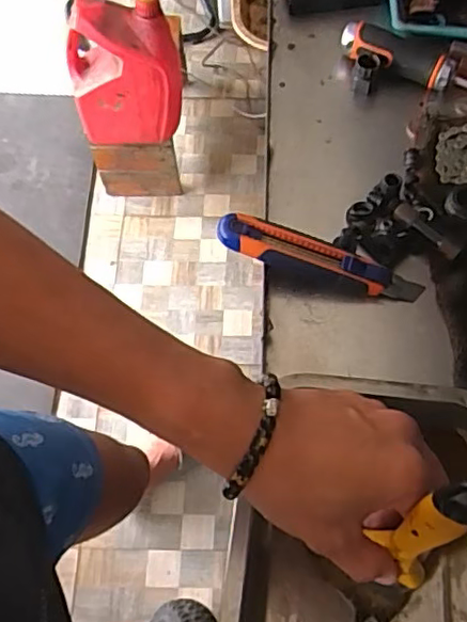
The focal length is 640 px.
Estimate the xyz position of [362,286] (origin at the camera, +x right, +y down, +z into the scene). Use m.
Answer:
(0.107, -0.020, 0.520)

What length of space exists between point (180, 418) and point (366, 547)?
12.6 cm

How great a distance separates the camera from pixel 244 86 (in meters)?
1.855

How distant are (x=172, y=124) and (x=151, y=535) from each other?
0.891 meters

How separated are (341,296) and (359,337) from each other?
1.68 inches

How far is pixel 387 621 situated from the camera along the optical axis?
408 mm

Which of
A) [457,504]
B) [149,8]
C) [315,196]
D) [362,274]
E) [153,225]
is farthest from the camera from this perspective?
[153,225]

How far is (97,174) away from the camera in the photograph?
5.435ft

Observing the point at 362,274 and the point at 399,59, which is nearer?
the point at 362,274

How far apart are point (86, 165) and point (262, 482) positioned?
155.4cm

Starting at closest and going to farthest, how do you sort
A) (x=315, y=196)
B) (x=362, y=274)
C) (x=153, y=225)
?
(x=362, y=274) < (x=315, y=196) < (x=153, y=225)

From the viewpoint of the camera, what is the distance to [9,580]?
0.454m

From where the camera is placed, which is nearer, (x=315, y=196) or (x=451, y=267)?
(x=451, y=267)

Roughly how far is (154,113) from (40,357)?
1.144 meters

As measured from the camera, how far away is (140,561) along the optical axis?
1.288 metres

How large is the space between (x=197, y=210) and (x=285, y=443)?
140.9cm

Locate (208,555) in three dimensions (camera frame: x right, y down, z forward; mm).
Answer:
(-49, 493, 1278)

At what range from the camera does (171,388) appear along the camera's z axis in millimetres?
313

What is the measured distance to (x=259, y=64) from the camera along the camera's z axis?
189.4 cm

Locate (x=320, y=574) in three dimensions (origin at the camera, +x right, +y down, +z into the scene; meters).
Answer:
(0.059, 0.179, 0.425)

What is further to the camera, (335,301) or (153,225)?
(153,225)

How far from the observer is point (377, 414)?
0.337 m

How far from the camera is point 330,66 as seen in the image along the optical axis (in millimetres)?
643
